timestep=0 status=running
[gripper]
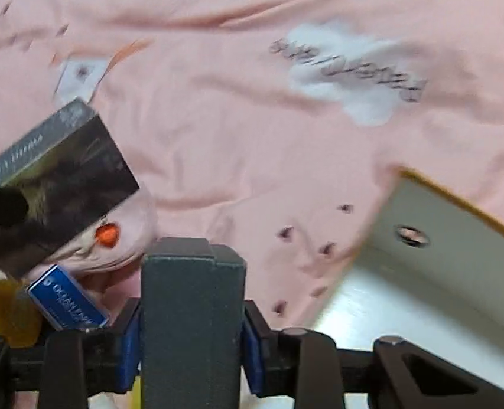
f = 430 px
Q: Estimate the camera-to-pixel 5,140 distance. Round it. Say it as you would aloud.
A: thirty-four centimetres
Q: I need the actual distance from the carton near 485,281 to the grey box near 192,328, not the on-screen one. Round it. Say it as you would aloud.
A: twenty-eight centimetres
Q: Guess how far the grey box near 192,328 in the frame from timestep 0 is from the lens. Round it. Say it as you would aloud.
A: eleven centimetres
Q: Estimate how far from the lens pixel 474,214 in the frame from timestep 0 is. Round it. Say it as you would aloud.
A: twenty-seven centimetres
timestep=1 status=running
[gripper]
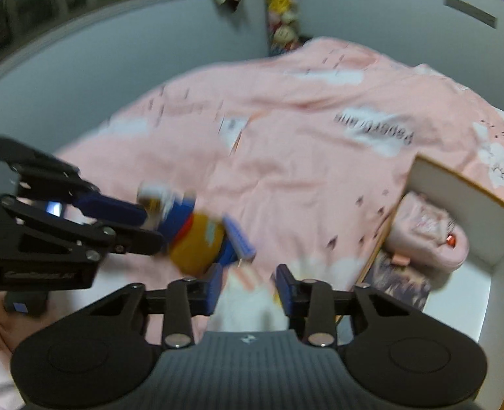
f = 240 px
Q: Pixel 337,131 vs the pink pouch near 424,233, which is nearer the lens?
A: the pink pouch near 424,233
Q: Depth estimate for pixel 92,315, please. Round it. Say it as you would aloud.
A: six centimetres
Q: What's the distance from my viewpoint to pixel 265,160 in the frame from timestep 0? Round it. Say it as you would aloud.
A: forty centimetres
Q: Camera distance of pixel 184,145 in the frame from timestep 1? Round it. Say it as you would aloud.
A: thirty-seven centimetres
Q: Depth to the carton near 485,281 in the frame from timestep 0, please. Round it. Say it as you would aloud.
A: thirty-one centimetres
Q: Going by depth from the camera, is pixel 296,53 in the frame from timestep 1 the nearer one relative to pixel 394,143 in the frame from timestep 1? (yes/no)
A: no
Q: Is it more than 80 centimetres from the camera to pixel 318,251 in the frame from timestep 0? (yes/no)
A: no
